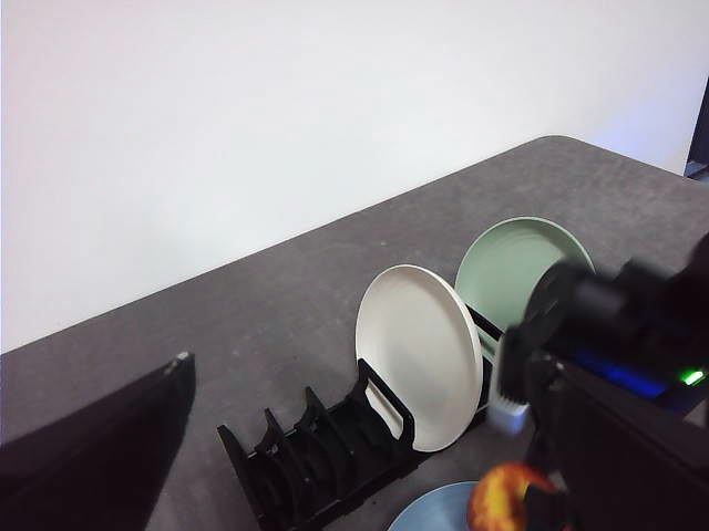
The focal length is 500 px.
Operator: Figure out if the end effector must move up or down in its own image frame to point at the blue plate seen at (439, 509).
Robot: down
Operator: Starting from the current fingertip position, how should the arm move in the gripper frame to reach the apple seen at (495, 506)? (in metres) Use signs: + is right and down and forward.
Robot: +0.094, +0.212, +0.160
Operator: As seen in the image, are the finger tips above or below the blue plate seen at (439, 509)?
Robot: above
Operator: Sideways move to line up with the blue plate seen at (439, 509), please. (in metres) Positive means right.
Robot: +0.075
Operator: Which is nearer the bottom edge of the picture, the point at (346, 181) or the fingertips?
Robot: the fingertips
